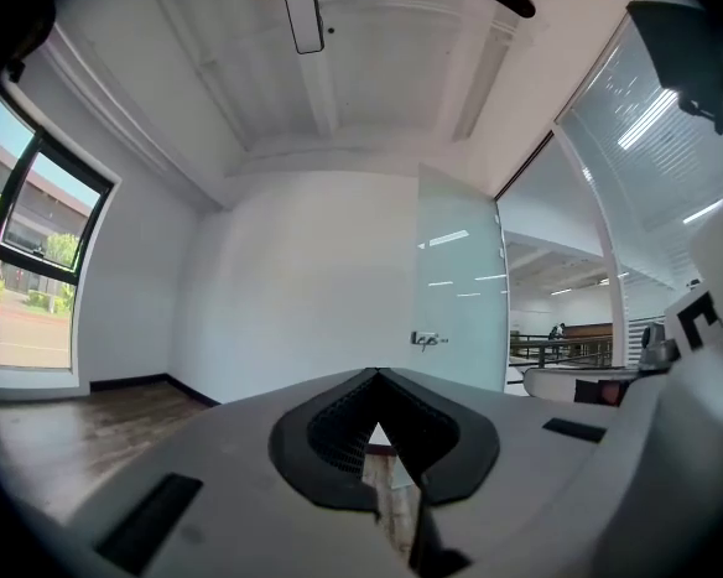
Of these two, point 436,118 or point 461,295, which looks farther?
point 436,118

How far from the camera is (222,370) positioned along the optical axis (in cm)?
145.7

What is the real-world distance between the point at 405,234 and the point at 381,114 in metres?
1.729

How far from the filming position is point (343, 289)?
59.52 inches

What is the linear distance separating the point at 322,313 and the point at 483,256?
1.395 meters

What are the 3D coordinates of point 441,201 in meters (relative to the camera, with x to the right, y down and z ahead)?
(0.617, -0.683, 1.285)

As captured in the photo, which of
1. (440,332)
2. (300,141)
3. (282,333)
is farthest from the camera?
(300,141)

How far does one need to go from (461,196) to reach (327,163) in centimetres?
154.4

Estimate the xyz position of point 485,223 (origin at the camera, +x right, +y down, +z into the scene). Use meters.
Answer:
(1.110, -0.580, 1.409)

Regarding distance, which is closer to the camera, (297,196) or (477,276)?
(477,276)

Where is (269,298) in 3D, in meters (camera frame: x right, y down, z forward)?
(-0.796, 0.091, 1.541)

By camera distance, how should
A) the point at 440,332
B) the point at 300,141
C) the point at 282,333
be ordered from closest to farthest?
the point at 440,332 → the point at 282,333 → the point at 300,141

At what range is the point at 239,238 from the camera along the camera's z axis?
5.489 feet

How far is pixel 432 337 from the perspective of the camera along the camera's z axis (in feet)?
3.635

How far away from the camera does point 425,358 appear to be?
42.78 inches

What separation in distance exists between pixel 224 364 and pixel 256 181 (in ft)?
6.351

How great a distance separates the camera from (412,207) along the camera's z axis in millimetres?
1603

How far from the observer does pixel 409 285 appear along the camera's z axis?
1.482 meters

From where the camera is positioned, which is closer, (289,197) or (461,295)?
(461,295)

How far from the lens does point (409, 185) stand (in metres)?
1.649

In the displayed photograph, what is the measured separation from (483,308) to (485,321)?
0.097 metres

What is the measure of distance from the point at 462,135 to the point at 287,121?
2.345 meters

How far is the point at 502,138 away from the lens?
3.918 ft
